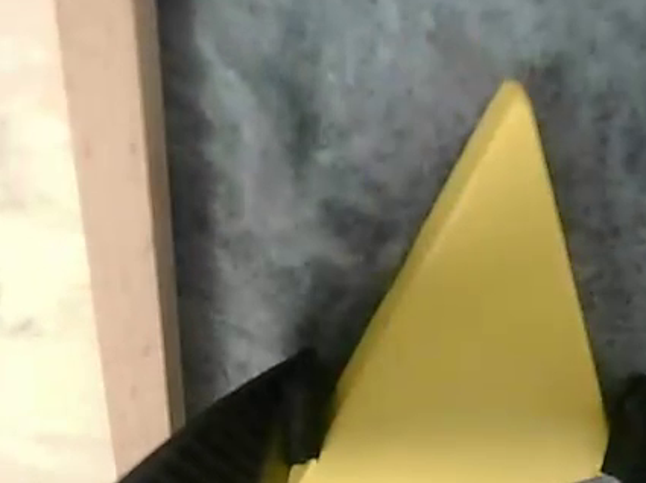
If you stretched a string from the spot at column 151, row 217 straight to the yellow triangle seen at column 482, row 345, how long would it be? About 5.2 cm apart.
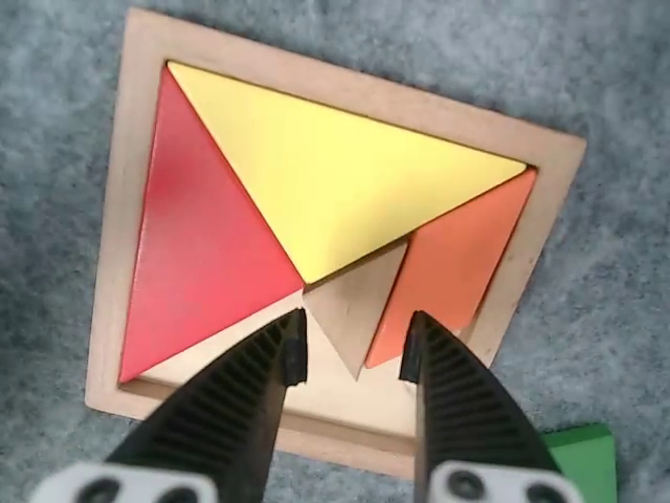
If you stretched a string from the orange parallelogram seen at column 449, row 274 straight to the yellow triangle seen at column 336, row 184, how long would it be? About 4.2 cm apart.
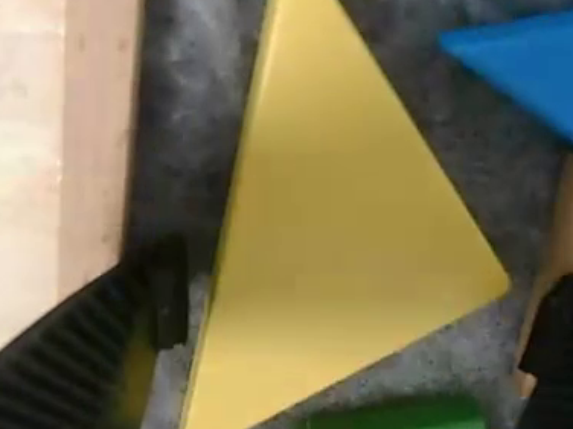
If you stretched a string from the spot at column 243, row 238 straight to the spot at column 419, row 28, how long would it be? About 4.2 cm apart.
